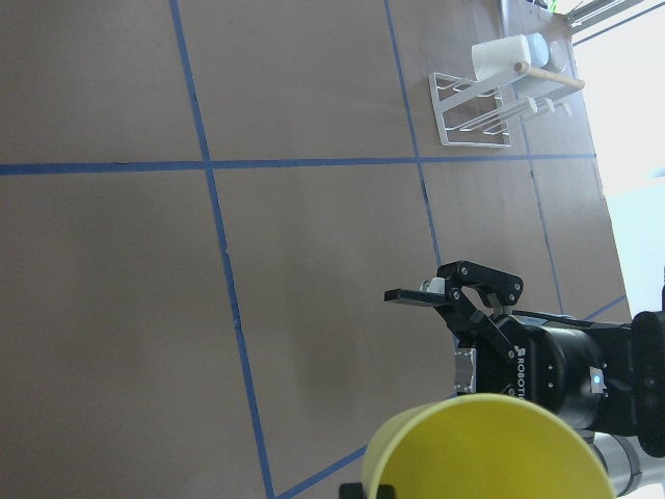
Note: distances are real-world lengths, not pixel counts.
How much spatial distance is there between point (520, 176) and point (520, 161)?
0.117ft

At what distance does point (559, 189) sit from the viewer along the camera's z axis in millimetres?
1171

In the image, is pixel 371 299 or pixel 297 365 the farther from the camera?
pixel 371 299

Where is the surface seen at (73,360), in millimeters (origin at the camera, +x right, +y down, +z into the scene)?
(-239, 99, 443)

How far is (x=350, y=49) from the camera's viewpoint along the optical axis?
0.757m

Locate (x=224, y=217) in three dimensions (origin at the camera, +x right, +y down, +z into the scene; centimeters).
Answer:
(-12.7, -4.1, 56.8)

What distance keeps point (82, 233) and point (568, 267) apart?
3.419 ft

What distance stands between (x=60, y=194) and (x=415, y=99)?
598mm

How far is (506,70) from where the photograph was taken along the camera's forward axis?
0.769 meters

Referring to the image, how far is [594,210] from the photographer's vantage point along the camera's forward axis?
1.290 meters

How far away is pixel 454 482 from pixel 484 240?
2.434ft

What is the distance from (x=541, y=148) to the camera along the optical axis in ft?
3.748

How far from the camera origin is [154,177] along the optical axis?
1.707 feet

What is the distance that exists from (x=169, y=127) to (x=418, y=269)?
434 mm

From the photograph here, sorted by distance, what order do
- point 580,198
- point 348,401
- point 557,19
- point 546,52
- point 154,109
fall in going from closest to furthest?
1. point 154,109
2. point 348,401
3. point 546,52
4. point 580,198
5. point 557,19

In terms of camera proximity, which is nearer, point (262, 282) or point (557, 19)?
point (262, 282)

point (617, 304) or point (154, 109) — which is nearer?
point (154, 109)

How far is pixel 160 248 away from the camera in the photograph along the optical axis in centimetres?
51.2

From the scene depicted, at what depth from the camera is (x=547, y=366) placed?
0.308 metres

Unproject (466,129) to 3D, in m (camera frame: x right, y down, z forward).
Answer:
(0.257, -0.238, 0.935)

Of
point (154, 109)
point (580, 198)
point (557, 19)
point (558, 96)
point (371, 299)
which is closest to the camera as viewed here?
point (154, 109)

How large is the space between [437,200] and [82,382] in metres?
0.612

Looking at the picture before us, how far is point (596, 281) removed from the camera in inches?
48.41
